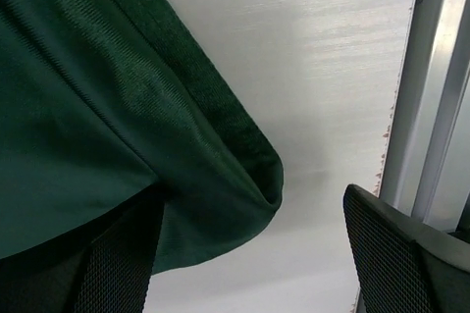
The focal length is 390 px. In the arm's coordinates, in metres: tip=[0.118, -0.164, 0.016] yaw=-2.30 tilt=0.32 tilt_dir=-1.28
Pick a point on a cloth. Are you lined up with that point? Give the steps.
Cloth: at (86, 99)
Spot straight below the gripper: (252, 195)
Offset right in the picture: about -0.051 m
Offset up in the picture: about 0.046 m
Picture right, in the arm's axes = (cos(yaw), sin(yaw)) = (cos(-2.30), sin(-2.30)) = (-0.666, -0.746)
Picture up, in the arm's axes = (-sin(yaw), cos(yaw)) = (0.746, -0.666)
Move = offset right * picture right + offset up * picture up = -0.051 * (-0.666, -0.746) + 0.046 * (0.746, -0.666) = (0.068, 0.007) m
Target = tip + move = (0.118, -0.164) + (0.068, 0.007) = (0.186, -0.157) m
Distance to move = sqrt(0.068^2 + 0.007^2) = 0.068 m
Lined up (within 0.02 m)? 0.068 >= 0.02, so no
